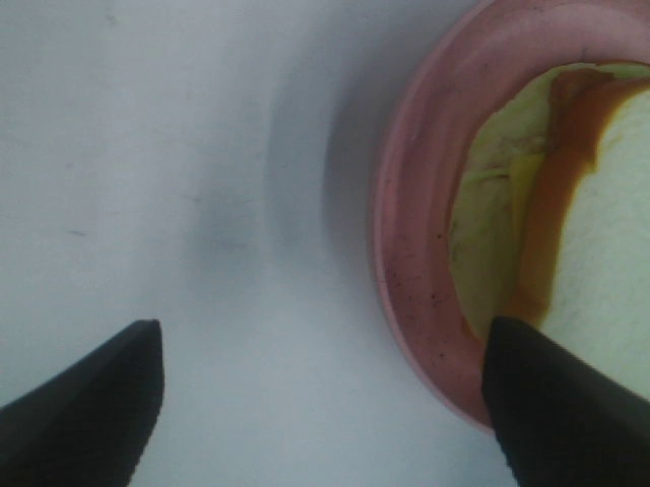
Query: Horizontal and vertical move so the jaws point at the sandwich at (599, 233)?
Result: 10.4 centimeters right / 0.0 centimeters up.
Query: Along the approach axis only, how far from the fingertips to the sandwich at (599, 233)?
Result: 7.3 centimeters.
Query: Is the round salmon-pink plate at (406, 233) inside 7.3 centimeters of the manipulator's finger tips?
Result: No.
